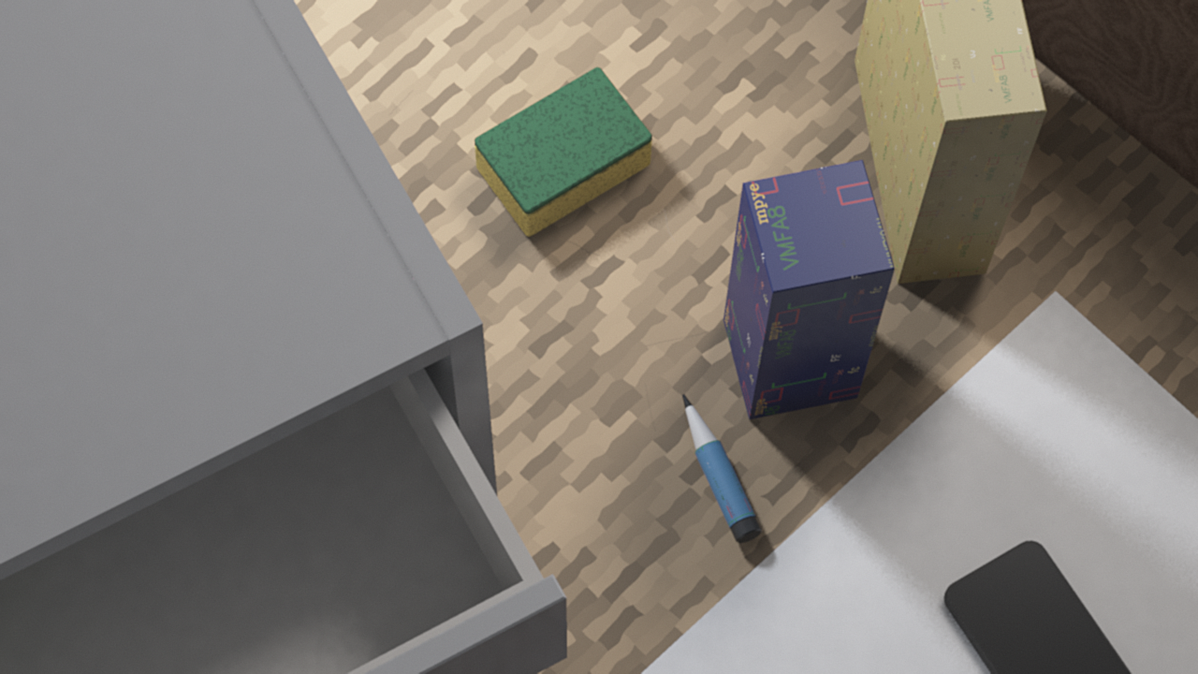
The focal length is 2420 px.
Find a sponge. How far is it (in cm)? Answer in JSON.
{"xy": [562, 151], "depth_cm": 155.2}
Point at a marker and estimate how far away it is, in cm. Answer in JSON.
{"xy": [723, 478], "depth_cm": 148.8}
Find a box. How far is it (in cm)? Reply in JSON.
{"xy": [947, 125], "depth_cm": 136.3}
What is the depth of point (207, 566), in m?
1.108
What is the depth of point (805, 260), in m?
1.351
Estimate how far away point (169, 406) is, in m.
1.022
